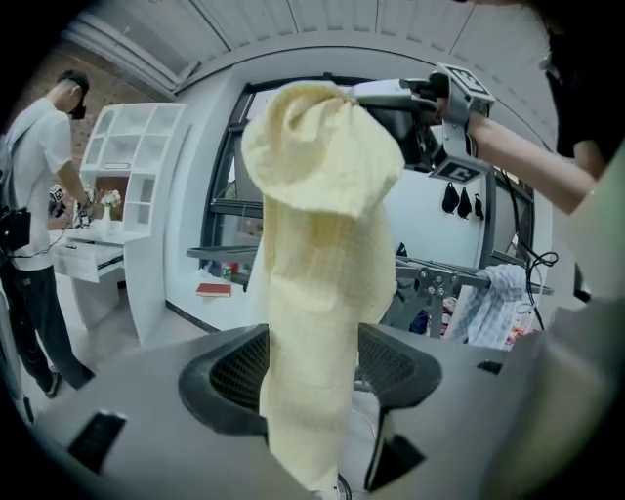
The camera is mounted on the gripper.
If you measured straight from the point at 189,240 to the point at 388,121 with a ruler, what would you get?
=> About 154.9 centimeters.
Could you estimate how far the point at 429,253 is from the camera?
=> About 101.9 centimeters.
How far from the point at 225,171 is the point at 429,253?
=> About 200.9 centimeters.
